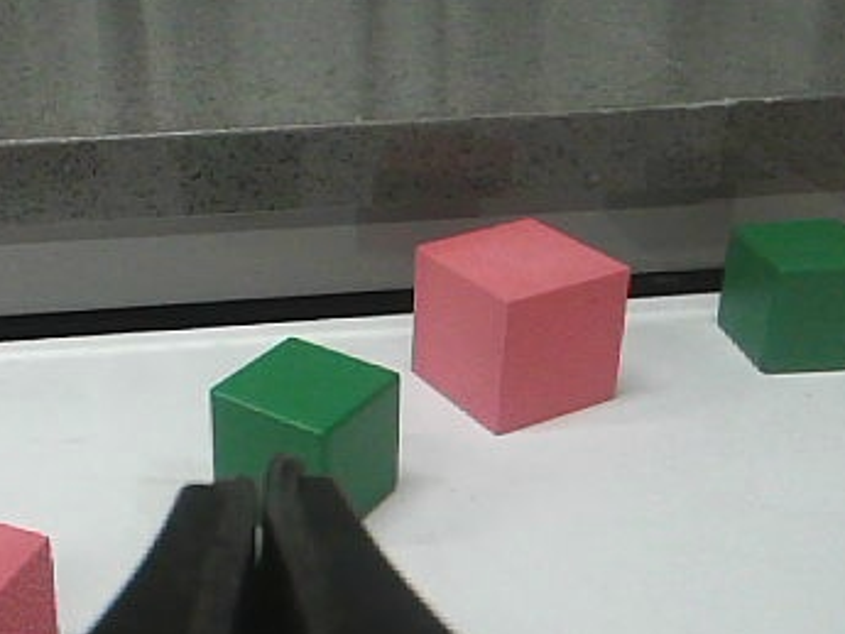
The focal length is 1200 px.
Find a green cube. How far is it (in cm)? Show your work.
Position in the image: (807, 287)
Edges: (807, 221), (807, 370)
Apparent span = 370 - 221 = 149 px
Real span ≈ 6.4 cm
Distance from the camera = focal length × real span / apparent span = 1200 × 6.4 / 149 = 51.5 cm
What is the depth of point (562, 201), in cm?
53.8
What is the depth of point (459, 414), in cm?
47.9
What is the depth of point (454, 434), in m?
0.467
